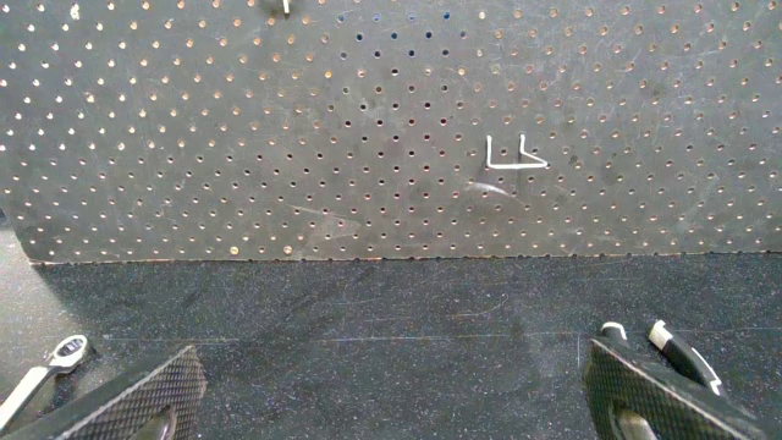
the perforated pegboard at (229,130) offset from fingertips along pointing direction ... 24.7 cm.
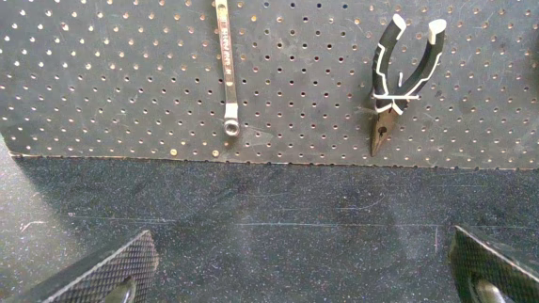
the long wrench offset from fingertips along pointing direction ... 23.3 cm.
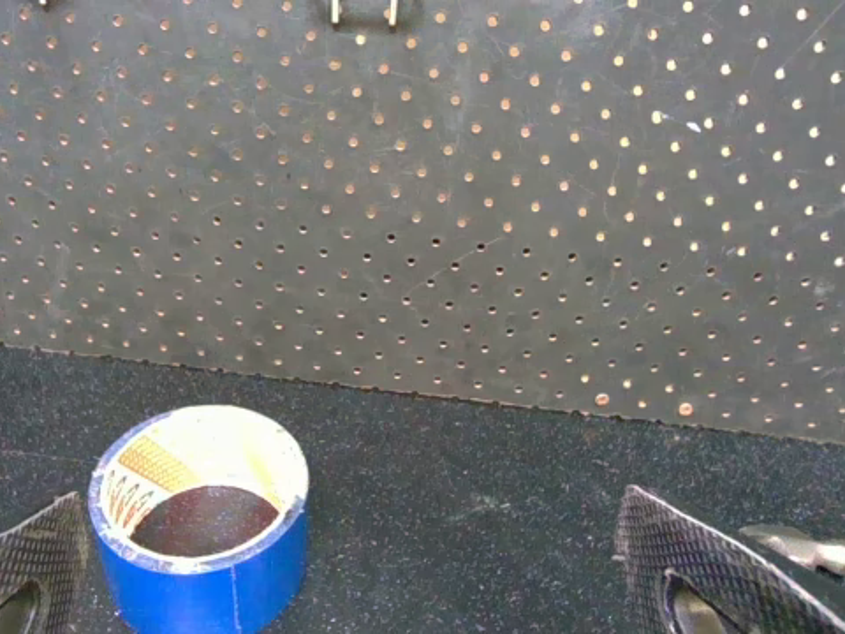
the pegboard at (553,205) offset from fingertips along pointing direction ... 23.7 cm.
